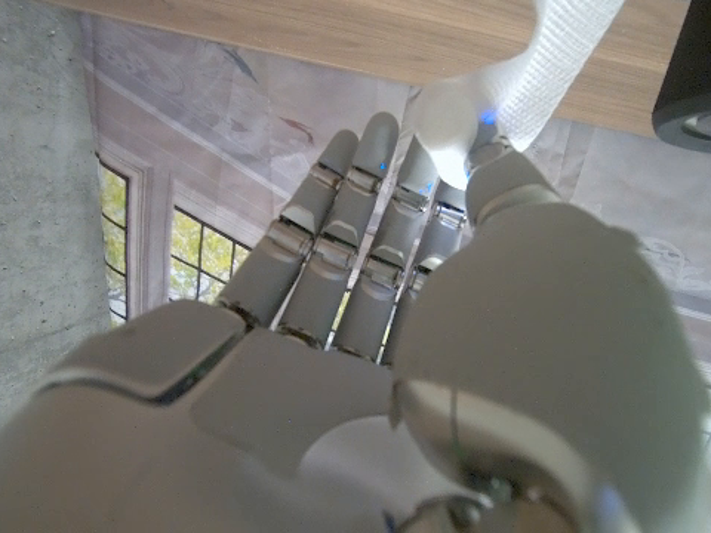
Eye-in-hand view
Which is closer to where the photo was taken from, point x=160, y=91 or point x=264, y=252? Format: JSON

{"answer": "point x=264, y=252"}

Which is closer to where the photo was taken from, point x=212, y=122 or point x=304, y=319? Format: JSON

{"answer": "point x=304, y=319"}

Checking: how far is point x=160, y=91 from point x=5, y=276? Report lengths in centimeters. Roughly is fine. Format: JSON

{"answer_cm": 38}

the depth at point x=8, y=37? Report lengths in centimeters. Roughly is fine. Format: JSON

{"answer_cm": 51}

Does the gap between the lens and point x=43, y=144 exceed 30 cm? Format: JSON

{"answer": true}

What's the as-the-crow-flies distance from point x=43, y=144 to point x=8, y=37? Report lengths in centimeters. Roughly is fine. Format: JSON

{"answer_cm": 14}

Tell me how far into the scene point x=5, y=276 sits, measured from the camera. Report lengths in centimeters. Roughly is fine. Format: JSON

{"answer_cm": 56}

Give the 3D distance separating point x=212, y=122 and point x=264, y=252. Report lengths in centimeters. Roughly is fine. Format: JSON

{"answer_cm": 48}

